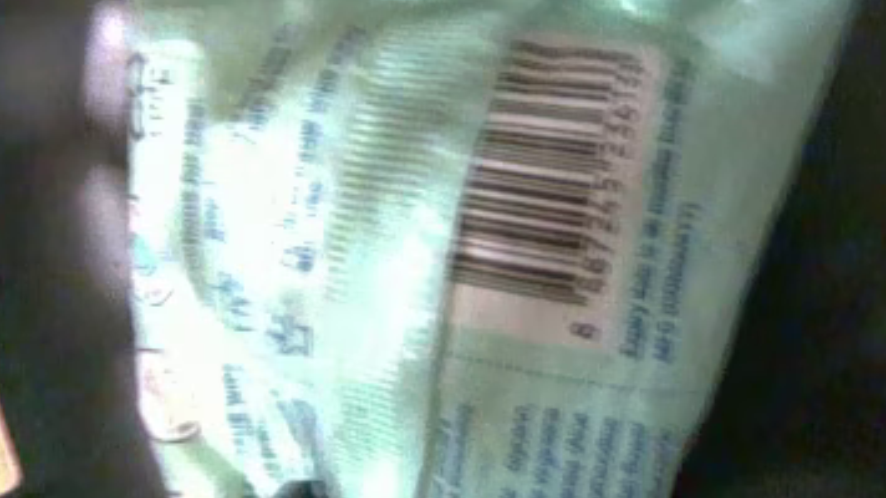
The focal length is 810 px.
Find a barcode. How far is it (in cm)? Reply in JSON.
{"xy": [551, 183], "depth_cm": 6.8}
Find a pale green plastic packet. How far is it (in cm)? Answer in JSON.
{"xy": [474, 100], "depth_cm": 7.1}
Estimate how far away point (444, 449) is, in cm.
7.1
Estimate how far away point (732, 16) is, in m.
0.072
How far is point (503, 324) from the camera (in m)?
0.069
